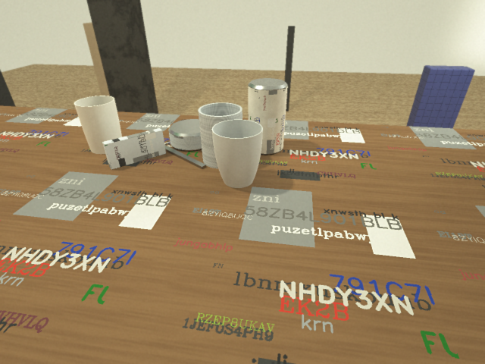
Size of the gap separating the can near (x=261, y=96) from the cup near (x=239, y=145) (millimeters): 56 mm
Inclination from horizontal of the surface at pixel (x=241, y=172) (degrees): 79°
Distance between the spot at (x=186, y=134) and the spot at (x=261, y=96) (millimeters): 153 mm
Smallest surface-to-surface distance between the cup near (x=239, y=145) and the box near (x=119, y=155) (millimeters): 129 mm
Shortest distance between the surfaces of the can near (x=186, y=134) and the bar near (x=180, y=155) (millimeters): 5 mm
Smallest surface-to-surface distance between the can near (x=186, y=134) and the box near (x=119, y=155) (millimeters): 20 mm
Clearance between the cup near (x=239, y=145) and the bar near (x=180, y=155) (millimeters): 42 mm
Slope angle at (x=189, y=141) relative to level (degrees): 90°
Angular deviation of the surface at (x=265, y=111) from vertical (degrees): 0°
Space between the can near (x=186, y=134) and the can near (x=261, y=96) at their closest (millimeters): 69 mm
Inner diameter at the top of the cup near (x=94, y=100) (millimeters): 63 mm
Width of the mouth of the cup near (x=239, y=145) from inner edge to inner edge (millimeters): 69 mm
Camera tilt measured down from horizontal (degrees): 32°
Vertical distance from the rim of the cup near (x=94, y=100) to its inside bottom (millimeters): 86 mm
